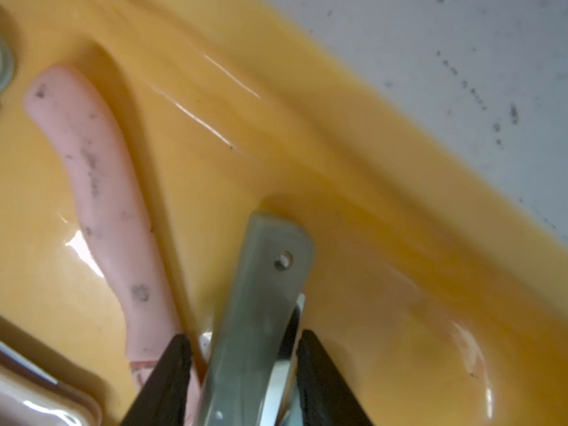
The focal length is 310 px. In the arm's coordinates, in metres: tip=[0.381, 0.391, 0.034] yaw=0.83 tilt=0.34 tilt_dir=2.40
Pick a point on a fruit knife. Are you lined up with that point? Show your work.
Fruit knife: at (257, 311)
Spot straight below the gripper: (241, 353)
Gap right in the picture ≈ 0.004 m
Gap up in the picture ≈ 0.016 m
Picture right, in the arm's axes = (cos(yaw), sin(yaw)) = (cos(0.83), sin(0.83)) = (0.675, 0.738)
Picture up, in the arm's axes = (-sin(yaw), cos(yaw)) = (-0.738, 0.675)
Move = gap right * picture right + gap up * picture up = 0.004 * (0.675, 0.738) + 0.016 * (-0.738, 0.675) = (-0.009, 0.014) m
Goal = tip + move = (0.381, 0.391) + (-0.009, 0.014) = (0.372, 0.405) m
Distance to move = sqrt((-0.009)^2 + 0.014^2) = 0.017 m
Lined up (within 0.02 m)? 0.017 < 0.02, so yes
